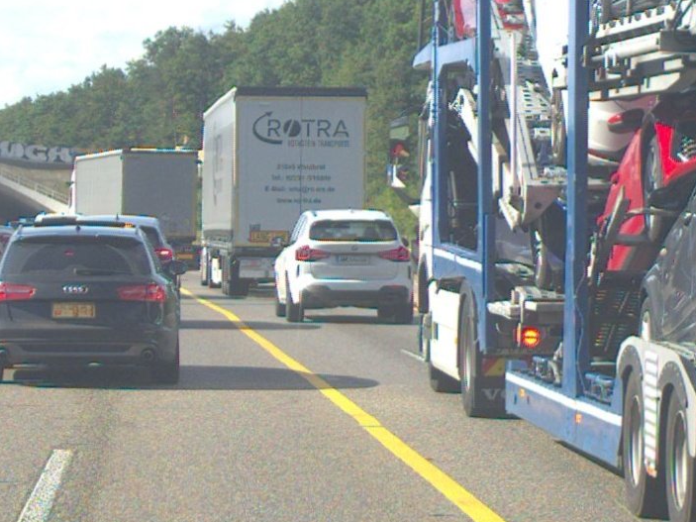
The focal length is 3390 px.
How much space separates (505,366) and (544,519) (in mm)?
8543

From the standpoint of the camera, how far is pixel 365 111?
213 feet

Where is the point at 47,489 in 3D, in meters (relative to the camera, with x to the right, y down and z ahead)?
(-1.66, 1.25, 18.69)

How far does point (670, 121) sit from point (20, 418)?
6.99 meters

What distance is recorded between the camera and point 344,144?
213 ft

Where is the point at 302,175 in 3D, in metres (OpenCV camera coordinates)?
(-0.88, -1.61, 64.99)

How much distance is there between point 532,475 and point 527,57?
513 cm

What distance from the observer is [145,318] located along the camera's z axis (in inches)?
1160

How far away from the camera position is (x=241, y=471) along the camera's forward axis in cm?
2015

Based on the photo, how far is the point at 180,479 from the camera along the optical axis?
19612 millimetres

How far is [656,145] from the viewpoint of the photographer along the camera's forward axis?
2270 cm

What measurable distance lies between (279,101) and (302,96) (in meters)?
0.49

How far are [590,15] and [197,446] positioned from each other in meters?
4.17

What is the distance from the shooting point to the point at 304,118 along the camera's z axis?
65.0m

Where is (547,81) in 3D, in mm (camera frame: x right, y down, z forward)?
(1390, -1237, 23677)

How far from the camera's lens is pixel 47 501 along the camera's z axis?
1804cm

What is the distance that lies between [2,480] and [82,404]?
780cm

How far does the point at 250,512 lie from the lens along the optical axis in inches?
690
